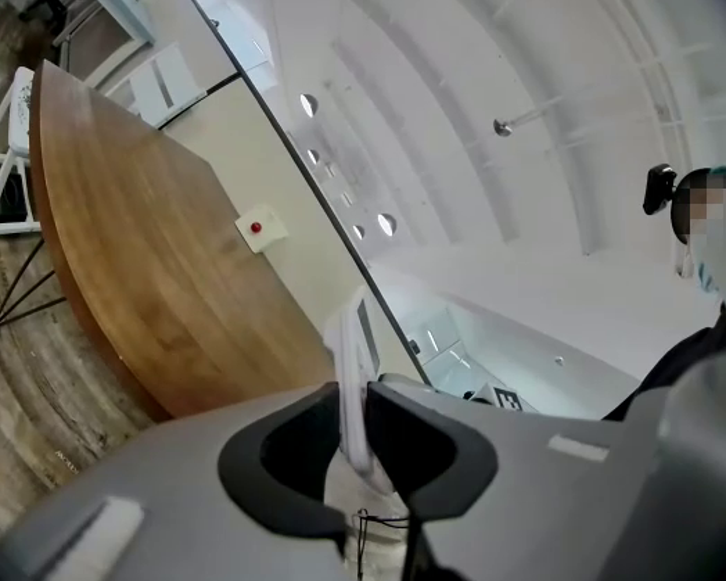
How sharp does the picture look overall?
Somewhat soft and blurry
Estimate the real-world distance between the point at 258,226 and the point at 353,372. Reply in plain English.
My estimate is 21.9 inches.
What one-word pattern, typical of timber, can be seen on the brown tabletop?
Woodgrain
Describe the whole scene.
A gripper with black fingers holds a thin white object in a tilted indoor view. A brown wooden table stands on the left, with a small red round thing on a white square near its edge. A white ribbed ceiling with lights curves overhead, and part of a person shows at the right edge.
